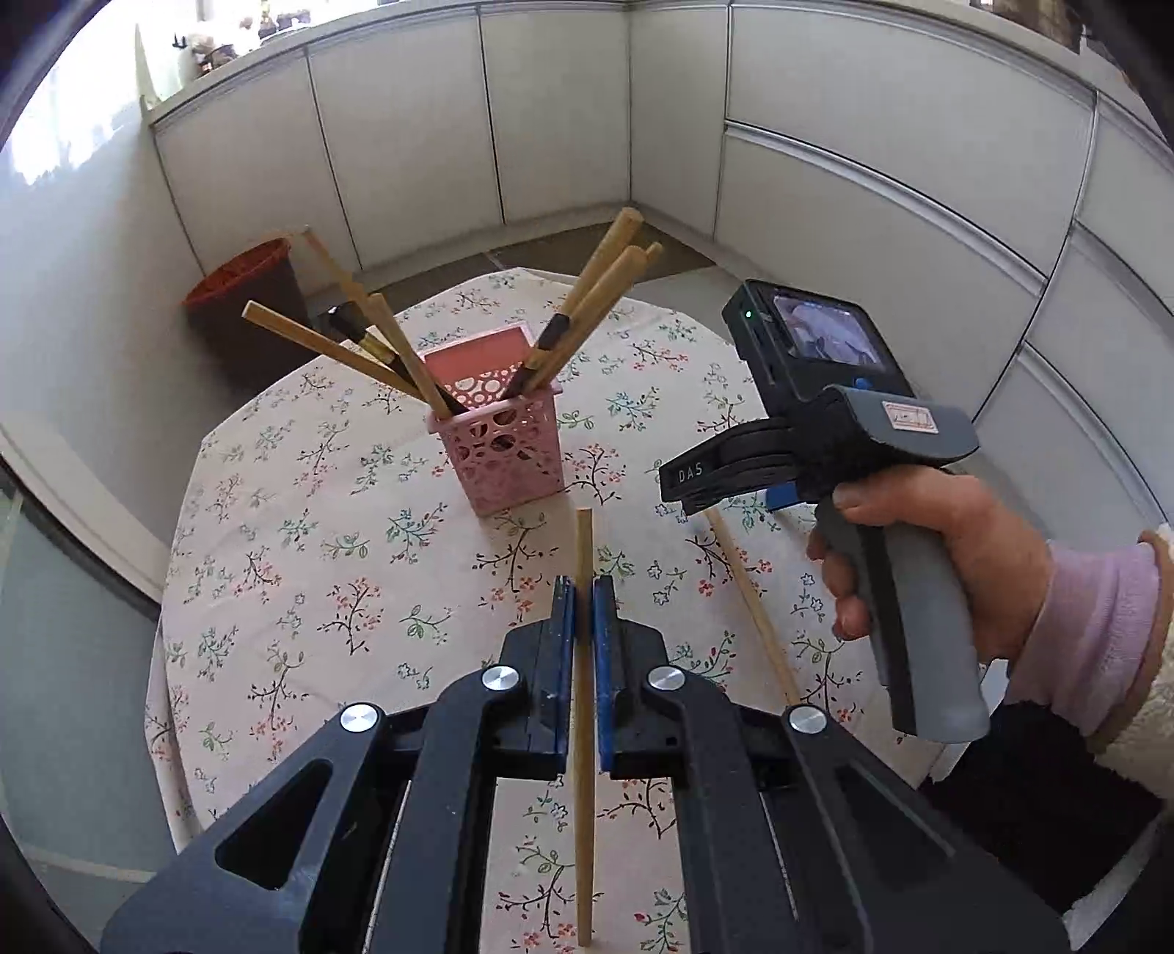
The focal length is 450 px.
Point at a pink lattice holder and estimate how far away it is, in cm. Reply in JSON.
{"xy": [503, 445], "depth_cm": 26.7}
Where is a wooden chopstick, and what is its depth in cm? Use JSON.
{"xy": [263, 316], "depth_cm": 14.3}
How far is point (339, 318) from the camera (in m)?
0.177
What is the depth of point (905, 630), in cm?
12.1
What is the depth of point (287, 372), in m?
0.813
